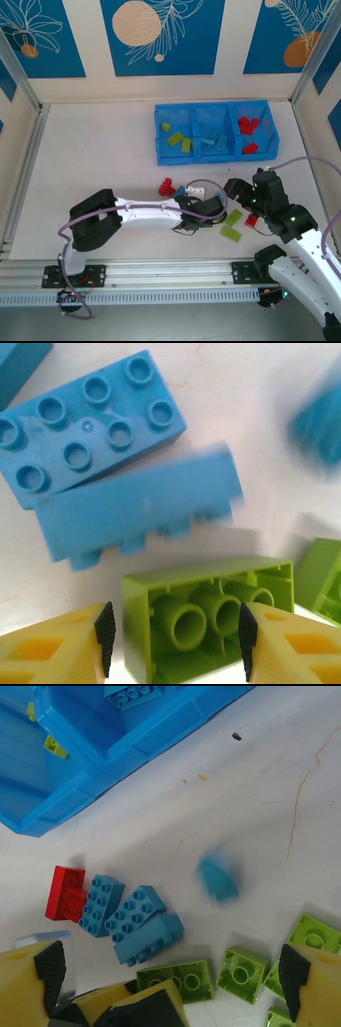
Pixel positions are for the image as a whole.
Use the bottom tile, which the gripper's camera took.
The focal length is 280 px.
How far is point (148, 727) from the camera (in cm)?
25.3
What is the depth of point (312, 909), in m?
0.21
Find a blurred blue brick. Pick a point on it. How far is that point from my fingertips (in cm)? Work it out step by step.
Where the fingertips would meet: at (172, 956), depth ≈ 9.4 cm
Blurred blue brick: at (219, 878), depth ≈ 25.1 cm
Forward = object depth − fingertip depth = 25.1 − 9.4 = 15.7 cm
Right of the fingertips ≈ 4.4 cm
Down from the fingertips ≈ -1.4 cm
Straight-line distance = √(forward² + right² + down²) = √(15.7² + 4.4² + (-1.4)²) = 16.4 cm
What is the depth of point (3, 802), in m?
0.34
